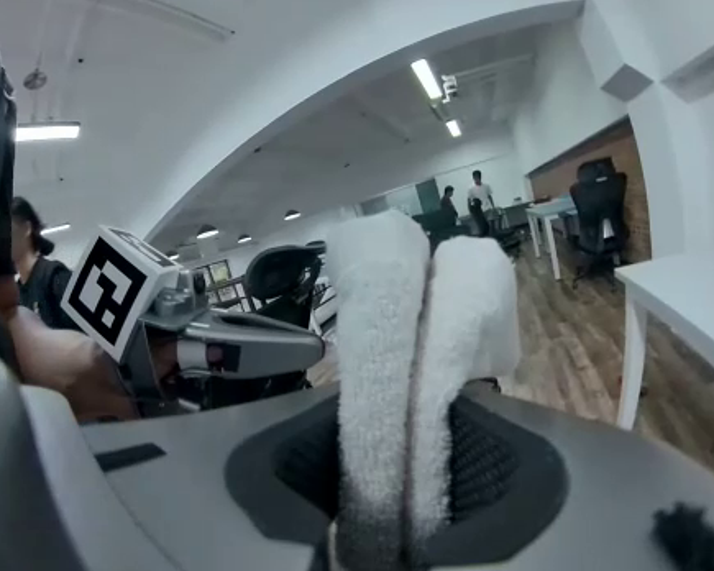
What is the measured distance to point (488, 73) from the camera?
2413mm

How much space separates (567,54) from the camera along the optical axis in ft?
4.00

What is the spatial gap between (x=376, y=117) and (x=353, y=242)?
5.65 m

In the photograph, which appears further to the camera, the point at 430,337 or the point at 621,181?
the point at 621,181

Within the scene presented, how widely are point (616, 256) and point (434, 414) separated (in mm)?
3126

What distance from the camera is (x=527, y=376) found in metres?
1.21

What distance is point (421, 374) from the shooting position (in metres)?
0.07

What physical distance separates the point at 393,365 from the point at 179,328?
14.7 cm

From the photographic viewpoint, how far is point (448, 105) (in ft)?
11.91

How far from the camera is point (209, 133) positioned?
2.35m

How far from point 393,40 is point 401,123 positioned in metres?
4.13

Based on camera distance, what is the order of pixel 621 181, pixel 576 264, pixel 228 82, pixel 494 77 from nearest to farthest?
pixel 621 181, pixel 228 82, pixel 576 264, pixel 494 77

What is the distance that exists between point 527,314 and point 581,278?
2.767ft

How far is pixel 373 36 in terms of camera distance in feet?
3.96

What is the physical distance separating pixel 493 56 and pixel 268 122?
3365 millimetres

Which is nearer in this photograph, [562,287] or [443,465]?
[443,465]

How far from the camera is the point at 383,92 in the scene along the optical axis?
351.8 cm

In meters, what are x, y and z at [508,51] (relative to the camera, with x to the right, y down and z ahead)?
(1.984, -3.286, 2.165)

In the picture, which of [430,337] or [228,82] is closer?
[430,337]

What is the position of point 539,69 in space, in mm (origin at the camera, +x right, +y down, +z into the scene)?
(2237, -2779, 1936)

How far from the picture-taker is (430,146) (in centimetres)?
491.3

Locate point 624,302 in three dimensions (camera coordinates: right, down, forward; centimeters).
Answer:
(202.2, 19.6, 124.9)

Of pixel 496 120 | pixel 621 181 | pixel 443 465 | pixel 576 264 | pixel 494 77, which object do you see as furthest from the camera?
pixel 496 120
